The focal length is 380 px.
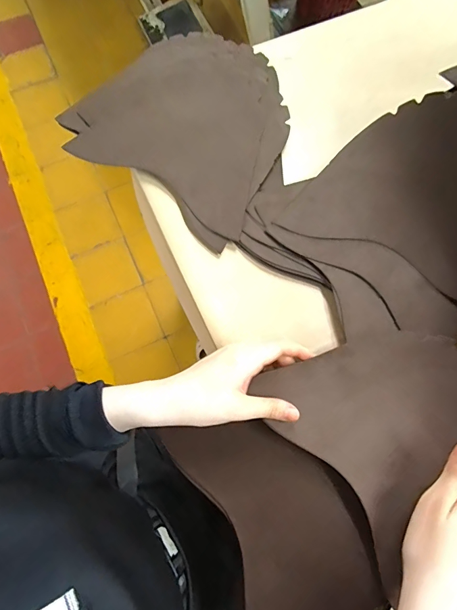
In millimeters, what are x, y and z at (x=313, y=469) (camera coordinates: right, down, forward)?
(80, 155, 357)

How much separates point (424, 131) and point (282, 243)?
0.698ft

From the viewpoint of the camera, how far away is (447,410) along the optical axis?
36.4cm

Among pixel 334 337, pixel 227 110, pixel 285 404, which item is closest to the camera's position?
pixel 285 404

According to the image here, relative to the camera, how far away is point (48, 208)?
1.325 m

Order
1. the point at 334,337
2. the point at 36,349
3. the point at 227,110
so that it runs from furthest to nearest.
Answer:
the point at 36,349
the point at 227,110
the point at 334,337

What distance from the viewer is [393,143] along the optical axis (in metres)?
0.466

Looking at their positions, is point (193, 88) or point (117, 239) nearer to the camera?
point (193, 88)

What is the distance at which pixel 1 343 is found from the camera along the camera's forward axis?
120.1 centimetres

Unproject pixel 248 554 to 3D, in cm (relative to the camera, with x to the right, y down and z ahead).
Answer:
(1.9, 23.6, 35.8)

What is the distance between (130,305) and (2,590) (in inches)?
42.46

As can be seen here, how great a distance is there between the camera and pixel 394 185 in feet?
1.521

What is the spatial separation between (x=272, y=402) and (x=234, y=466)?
0.084 m

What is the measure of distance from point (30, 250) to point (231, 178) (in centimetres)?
106.5

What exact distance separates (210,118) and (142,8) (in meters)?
1.411

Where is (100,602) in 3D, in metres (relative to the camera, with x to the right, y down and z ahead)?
(-0.079, 0.183, 0.234)

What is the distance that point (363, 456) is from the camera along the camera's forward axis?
0.348 metres

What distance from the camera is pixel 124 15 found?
5.013 feet

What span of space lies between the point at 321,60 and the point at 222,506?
605 mm

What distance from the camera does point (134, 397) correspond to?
0.345 meters

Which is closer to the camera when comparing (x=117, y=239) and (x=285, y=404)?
(x=285, y=404)

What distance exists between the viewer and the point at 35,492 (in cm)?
27.8

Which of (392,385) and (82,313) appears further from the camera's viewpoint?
(82,313)
